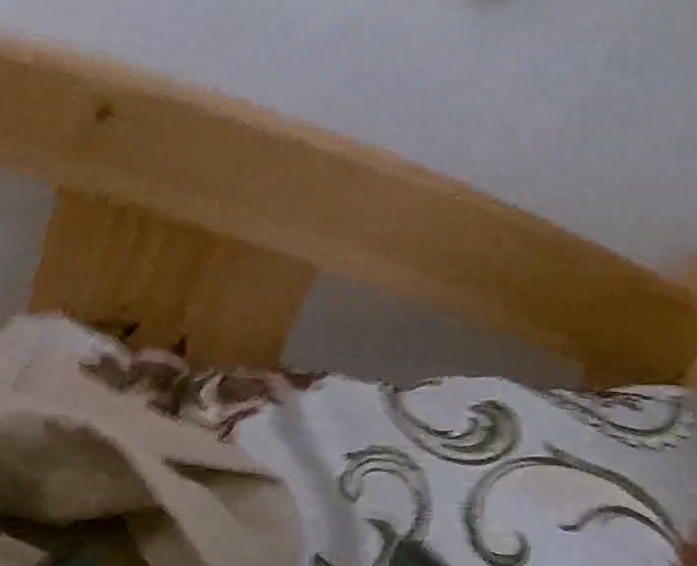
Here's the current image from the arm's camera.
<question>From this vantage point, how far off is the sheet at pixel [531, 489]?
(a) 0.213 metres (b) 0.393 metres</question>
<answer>(a) 0.213 metres</answer>
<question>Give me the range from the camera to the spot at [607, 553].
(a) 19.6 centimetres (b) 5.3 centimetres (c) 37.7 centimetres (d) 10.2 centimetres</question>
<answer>(a) 19.6 centimetres</answer>
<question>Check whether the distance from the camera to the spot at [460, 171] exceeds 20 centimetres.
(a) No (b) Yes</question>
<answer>(b) Yes</answer>
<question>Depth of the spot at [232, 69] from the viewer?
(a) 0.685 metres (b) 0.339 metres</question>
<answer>(b) 0.339 metres</answer>
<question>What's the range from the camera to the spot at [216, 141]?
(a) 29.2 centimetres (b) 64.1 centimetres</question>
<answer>(a) 29.2 centimetres</answer>
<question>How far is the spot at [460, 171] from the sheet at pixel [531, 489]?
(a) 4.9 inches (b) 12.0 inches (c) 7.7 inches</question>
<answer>(c) 7.7 inches</answer>
